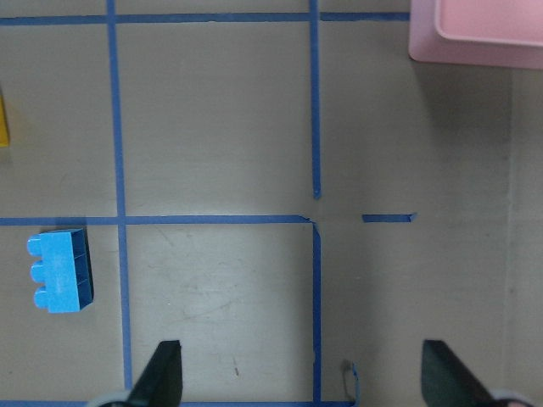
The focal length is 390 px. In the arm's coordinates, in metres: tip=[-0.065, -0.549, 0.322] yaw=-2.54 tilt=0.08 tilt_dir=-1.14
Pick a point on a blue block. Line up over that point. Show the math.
Blue block: at (61, 269)
Where the gripper would land: (282, 243)
Gap right in the picture: about -0.260 m
Gap up in the picture: about -0.020 m
Picture right, in the arm's axes = (cos(yaw), sin(yaw)) = (cos(-2.54), sin(-2.54)) = (-0.824, -0.566)
Picture up, in the arm's axes = (-sin(yaw), cos(yaw)) = (0.566, -0.824)
Move = gap right * picture right + gap up * picture up = -0.260 * (-0.824, -0.566) + (-0.020) * (0.566, -0.824) = (0.203, 0.164) m
New position = tip + move = (-0.065, -0.549) + (0.203, 0.164) = (0.138, -0.385) m
Distance to move = sqrt(0.203^2 + 0.164^2) = 0.261 m
Lined up before moving (within 0.02 m)? 0.261 >= 0.02, so no
